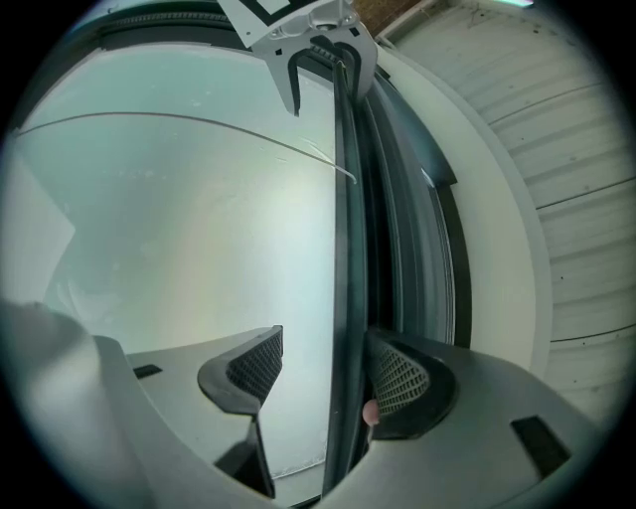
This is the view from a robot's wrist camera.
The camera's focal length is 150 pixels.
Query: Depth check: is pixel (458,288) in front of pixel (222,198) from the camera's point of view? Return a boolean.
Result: False
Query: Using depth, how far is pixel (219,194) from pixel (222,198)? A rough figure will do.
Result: 5 mm
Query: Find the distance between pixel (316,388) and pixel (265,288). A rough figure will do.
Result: Around 133 mm.
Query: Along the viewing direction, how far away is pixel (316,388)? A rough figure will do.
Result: I'd say 142 mm.
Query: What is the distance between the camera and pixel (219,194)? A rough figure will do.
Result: The depth is 126 mm.
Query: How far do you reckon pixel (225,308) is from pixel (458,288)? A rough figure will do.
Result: Around 798 mm.
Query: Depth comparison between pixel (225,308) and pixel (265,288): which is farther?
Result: Pixel (265,288).
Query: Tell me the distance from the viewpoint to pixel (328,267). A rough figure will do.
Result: Depth: 179 mm.
